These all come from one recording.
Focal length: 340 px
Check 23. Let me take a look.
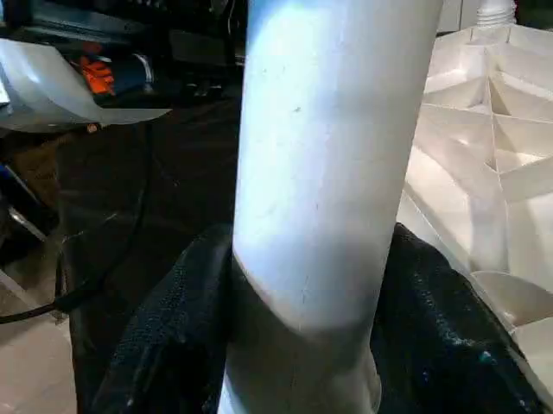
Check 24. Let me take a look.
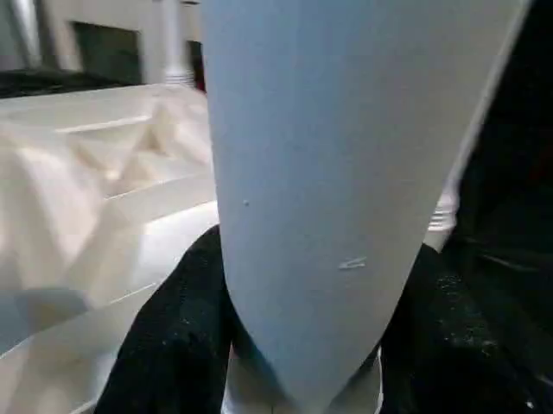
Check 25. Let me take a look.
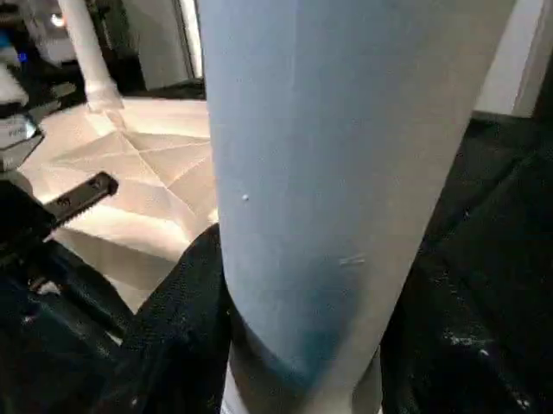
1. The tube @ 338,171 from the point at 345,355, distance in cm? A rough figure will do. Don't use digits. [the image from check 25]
four centimetres
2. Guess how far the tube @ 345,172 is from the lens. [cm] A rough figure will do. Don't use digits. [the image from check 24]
five centimetres
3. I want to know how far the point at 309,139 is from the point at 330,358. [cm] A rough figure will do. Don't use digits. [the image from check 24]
five centimetres
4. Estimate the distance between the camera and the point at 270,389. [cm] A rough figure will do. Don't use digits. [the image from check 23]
eight centimetres
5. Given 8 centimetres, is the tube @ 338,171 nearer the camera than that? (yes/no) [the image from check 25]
yes
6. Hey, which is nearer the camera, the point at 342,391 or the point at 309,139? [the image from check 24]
the point at 309,139
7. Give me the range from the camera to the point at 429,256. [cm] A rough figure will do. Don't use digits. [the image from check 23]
eight centimetres
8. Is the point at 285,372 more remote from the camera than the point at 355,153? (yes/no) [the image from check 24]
yes
